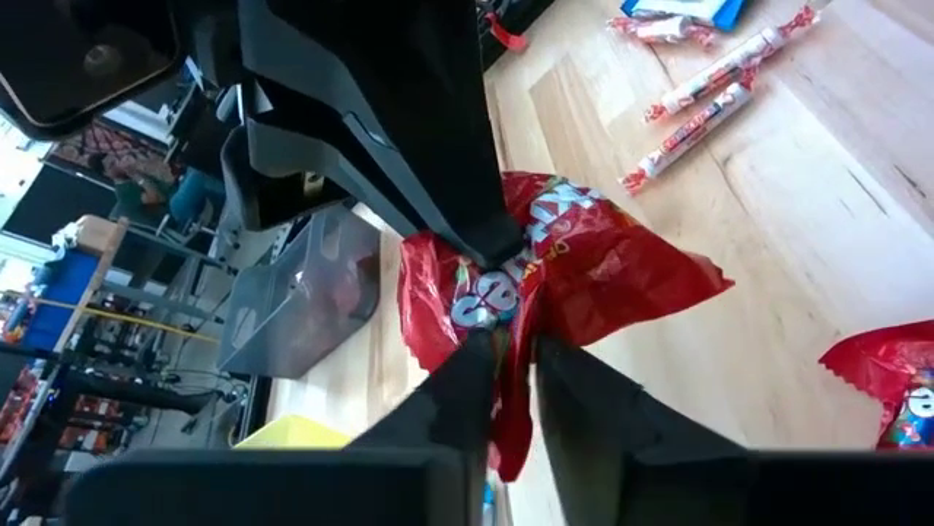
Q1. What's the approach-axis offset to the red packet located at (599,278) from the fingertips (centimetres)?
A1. Close to 0.6 centimetres.

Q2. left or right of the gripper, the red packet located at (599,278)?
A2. Right!

